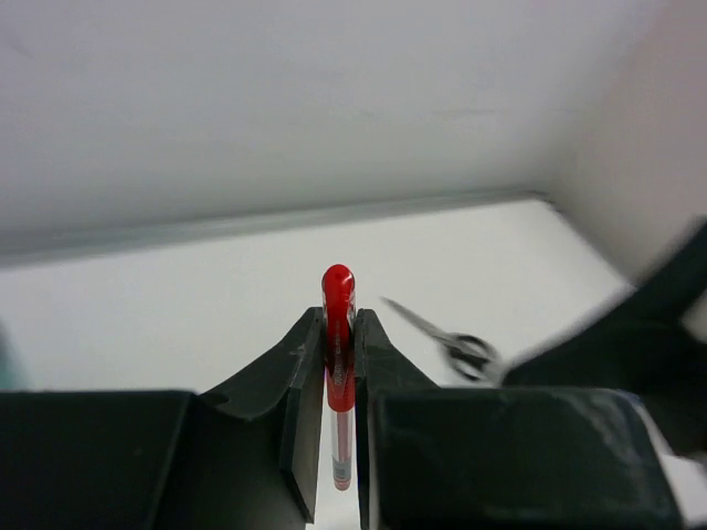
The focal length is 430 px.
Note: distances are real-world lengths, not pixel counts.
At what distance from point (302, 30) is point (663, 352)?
0.47 meters

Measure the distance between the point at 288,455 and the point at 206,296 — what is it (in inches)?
17.57

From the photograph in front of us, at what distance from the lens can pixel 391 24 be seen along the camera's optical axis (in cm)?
52.3

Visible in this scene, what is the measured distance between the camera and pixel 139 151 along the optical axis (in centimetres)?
50.3

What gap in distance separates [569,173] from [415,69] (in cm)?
46.0

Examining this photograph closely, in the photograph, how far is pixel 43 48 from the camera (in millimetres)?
395

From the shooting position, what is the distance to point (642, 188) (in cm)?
74.6

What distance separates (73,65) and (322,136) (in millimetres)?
293

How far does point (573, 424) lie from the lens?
0.107 feet

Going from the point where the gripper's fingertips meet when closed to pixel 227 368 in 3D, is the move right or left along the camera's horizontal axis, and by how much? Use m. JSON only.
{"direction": "left", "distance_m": 0.126}

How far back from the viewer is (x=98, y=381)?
39.6 centimetres

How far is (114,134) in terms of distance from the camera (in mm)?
475

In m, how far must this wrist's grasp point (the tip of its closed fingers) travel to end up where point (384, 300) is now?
0.41

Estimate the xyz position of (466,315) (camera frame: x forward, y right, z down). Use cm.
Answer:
(58.3, 14.9, 6.0)

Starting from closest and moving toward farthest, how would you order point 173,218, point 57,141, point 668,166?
1. point 57,141
2. point 173,218
3. point 668,166

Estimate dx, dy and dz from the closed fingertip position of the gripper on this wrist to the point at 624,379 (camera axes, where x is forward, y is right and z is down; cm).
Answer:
(6.5, 14.1, 3.8)

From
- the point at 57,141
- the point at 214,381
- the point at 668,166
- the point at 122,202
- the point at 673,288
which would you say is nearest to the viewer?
the point at 673,288

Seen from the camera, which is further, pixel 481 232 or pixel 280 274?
pixel 481 232

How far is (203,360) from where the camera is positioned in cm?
43.9

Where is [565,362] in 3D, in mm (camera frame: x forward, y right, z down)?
(203, 99, 44)

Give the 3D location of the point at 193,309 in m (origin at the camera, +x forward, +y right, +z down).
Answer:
(0.475, -0.179, 0.043)

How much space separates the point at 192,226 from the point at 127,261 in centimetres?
11.3

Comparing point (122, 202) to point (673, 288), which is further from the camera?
point (122, 202)

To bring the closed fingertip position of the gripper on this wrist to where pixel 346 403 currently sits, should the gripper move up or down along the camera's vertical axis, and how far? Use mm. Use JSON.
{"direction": "down", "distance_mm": 29}

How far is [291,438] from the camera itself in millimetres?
75

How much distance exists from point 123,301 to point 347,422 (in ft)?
1.27

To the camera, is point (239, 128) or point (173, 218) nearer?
point (239, 128)
